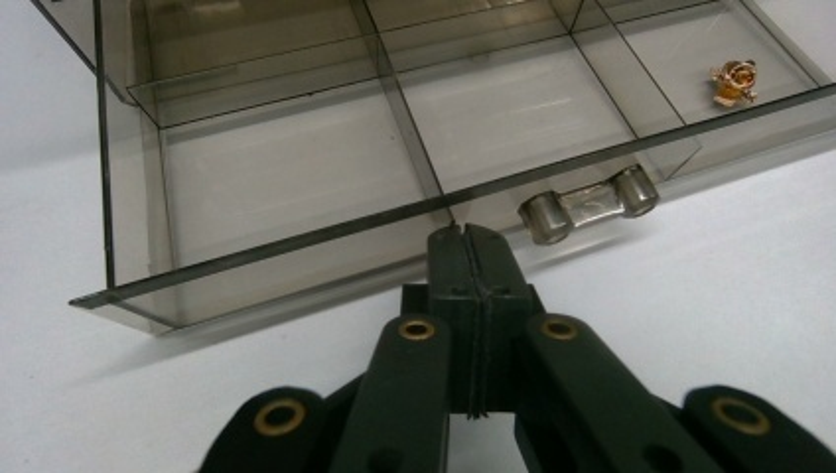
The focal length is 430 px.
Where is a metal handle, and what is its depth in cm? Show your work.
Location: (590, 203)
Opposite edges: (524, 225), (654, 183)
Apparent size = √((654 - 524)² + (225 - 183)²) = 137 px
Physical size ≈ 3.0 cm
Depth = focal length × physical size / apparent size = 430 × 3.0 / 137 = 9.4 cm
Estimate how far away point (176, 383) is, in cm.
10.4
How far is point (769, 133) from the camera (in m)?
0.120
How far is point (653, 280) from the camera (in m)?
0.118
